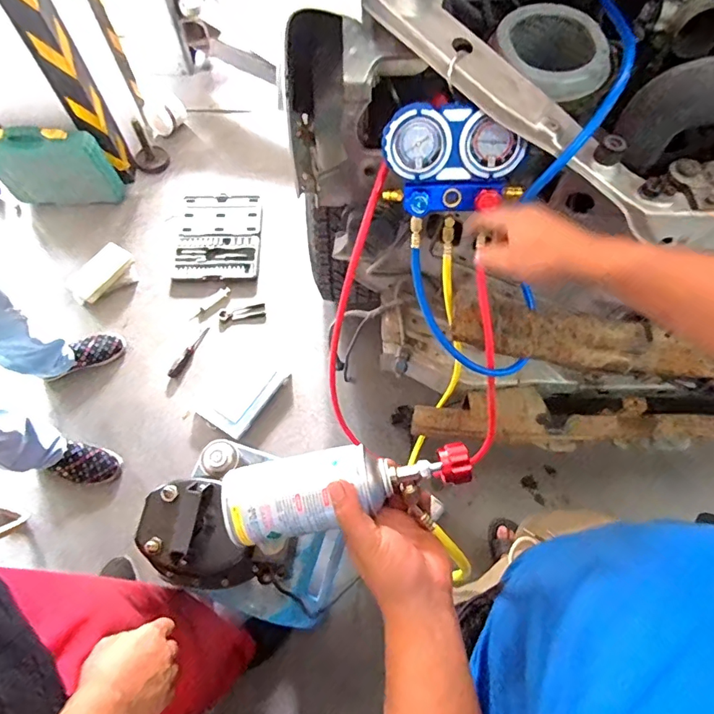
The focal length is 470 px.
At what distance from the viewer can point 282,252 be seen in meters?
1.689

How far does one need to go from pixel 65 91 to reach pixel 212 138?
0.629m

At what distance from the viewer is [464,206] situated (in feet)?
2.004

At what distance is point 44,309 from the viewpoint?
1604mm

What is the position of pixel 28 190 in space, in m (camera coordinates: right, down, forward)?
(-1.244, -0.630, 1.785)

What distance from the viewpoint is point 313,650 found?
4.268ft

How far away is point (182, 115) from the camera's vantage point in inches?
80.43

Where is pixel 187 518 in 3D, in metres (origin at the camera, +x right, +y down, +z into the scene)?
(-0.223, 0.212, 0.620)

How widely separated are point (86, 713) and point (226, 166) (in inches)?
77.17

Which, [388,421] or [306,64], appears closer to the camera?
[306,64]

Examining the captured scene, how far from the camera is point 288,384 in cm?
150.6

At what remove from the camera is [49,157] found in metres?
1.667

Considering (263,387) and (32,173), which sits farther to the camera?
(32,173)

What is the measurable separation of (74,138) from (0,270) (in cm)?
54.9

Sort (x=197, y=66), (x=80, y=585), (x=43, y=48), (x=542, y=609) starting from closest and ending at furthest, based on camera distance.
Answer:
(x=542, y=609)
(x=80, y=585)
(x=43, y=48)
(x=197, y=66)

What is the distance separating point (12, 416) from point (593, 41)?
1.423 metres

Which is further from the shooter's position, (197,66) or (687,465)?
(197,66)

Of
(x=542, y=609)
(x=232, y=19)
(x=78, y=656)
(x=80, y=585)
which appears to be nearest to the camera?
(x=542, y=609)

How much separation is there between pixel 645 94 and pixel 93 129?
1699 mm

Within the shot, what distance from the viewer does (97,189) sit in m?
1.769

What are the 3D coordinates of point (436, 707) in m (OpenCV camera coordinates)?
(0.055, 0.245, 0.329)

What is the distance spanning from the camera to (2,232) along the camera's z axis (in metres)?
1.889

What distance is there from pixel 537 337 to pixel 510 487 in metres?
0.809
